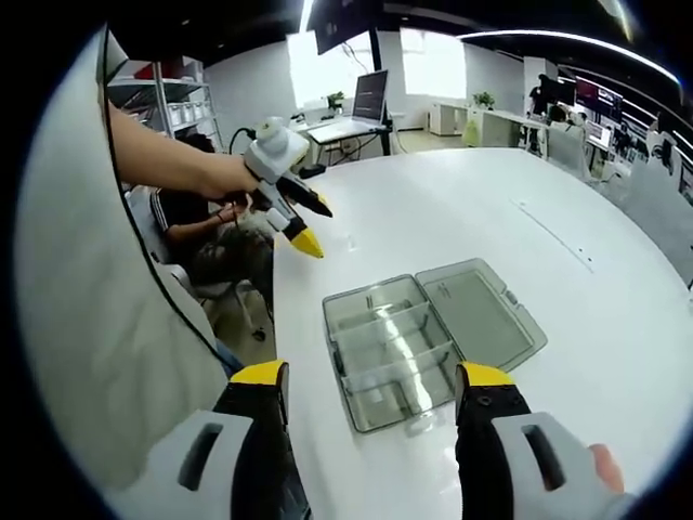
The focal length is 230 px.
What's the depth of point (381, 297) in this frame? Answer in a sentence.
Its depth is about 0.294 m.
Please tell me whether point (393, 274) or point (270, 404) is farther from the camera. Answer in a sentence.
Point (393, 274), it's more distant.
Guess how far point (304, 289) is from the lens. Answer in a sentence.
I'd estimate 0.346 m.
